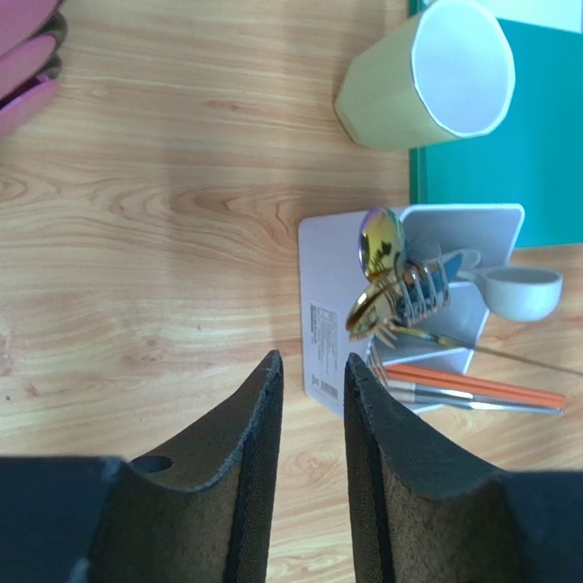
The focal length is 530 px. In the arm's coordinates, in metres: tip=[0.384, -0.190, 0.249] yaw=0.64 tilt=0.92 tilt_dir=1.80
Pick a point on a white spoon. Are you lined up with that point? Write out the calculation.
White spoon: at (521, 291)
Where the gripper would land if it went straight down: (151, 305)
Offset right in the picture ≈ 0.175 m
Offset up in the picture ≈ 0.016 m
Picture right, in the arm's axes = (cos(yaw), sin(yaw)) = (cos(0.64), sin(0.64)) = (0.802, 0.597)
Picture up, in the arm's axes = (-sin(yaw), cos(yaw)) = (-0.597, 0.802)
Move = offset right × picture right + offset up × picture up = 0.175 × (0.802, 0.597) + 0.016 × (-0.597, 0.802) = (0.131, 0.117) m
Target = tip + move = (0.384, -0.190) + (0.131, 0.117) = (0.515, -0.073) m
Distance to move = √(0.131² + 0.117²) = 0.176 m
Lined up (within 0.02 m)? 0.176 ≥ 0.02, so no
